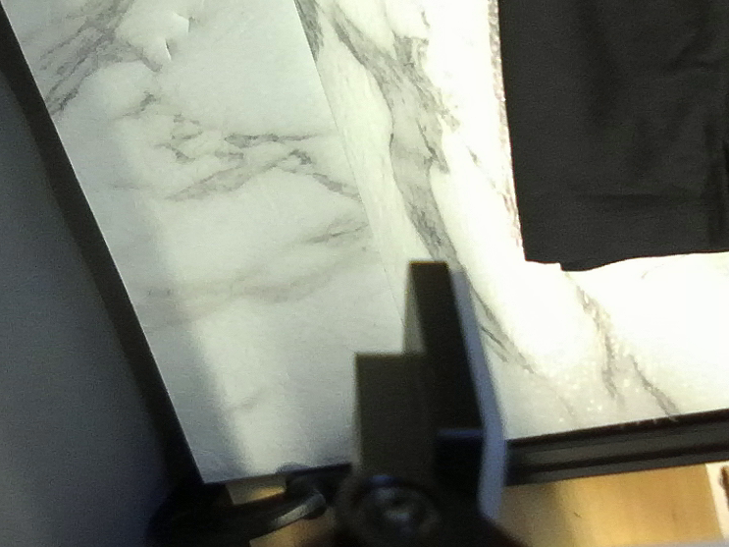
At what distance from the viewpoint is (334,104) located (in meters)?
0.544

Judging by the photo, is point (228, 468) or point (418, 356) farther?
point (228, 468)

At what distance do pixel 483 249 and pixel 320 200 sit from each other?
89 millimetres

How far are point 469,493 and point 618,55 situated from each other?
41.6 centimetres

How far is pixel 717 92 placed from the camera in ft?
1.614

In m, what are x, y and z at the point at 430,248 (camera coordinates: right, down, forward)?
(0.034, -0.012, 0.563)

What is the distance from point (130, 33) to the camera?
556 mm

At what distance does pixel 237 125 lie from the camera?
56.1 cm

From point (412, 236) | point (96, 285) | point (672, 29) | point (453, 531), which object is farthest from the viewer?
point (96, 285)

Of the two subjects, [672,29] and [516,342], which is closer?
[672,29]

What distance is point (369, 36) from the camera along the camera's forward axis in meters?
0.527

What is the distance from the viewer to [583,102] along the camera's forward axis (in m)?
0.507

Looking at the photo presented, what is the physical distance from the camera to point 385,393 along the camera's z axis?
0.429ft

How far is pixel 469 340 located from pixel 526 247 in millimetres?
415

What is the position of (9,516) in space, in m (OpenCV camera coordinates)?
(-0.182, 0.125, 0.541)

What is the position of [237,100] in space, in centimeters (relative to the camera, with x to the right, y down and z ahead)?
(-6.5, -8.9, 55.6)

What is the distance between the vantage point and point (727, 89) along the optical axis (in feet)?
1.612

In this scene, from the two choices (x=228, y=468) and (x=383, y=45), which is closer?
(x=383, y=45)

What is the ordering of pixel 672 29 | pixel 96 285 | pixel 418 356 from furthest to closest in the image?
pixel 96 285, pixel 672 29, pixel 418 356

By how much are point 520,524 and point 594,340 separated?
12.2 cm

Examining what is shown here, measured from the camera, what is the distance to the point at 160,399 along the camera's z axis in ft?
2.120

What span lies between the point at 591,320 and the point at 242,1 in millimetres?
238

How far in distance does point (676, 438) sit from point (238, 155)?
0.892 feet
